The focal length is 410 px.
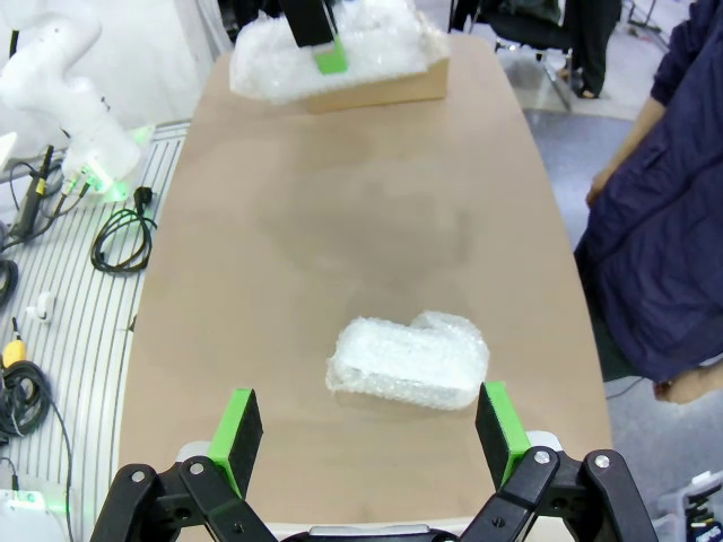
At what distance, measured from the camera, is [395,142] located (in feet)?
2.040

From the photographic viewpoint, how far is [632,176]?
1.641 ft

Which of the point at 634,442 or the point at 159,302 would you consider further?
the point at 634,442

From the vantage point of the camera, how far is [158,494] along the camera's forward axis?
3.25 inches

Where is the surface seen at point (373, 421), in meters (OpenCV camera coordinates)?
(0.013, 0.155, 0.430)

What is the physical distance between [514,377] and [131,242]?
715 mm

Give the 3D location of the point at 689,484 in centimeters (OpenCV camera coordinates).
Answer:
(112.4, 70.4, 94.9)

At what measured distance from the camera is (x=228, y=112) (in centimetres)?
68.7

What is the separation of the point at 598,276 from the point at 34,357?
1044 mm

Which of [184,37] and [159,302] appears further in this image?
[184,37]

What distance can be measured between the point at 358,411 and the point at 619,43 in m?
3.484

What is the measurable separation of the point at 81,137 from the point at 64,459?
0.618 meters

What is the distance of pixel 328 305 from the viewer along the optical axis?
1.635 feet

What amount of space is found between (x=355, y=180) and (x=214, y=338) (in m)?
0.297

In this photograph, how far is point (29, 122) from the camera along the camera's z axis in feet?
5.367

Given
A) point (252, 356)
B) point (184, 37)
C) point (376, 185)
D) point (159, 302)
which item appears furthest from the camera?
point (184, 37)

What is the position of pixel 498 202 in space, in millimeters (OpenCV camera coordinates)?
(195, -109, 558)

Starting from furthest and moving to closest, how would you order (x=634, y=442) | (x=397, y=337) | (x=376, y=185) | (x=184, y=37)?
(x=184, y=37)
(x=634, y=442)
(x=376, y=185)
(x=397, y=337)

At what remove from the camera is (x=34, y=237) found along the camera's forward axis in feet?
2.384

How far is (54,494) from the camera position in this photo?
49.0 centimetres

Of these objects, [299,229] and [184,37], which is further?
[184,37]

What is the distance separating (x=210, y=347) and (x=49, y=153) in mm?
732

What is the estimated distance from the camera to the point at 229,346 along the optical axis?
18.87 inches
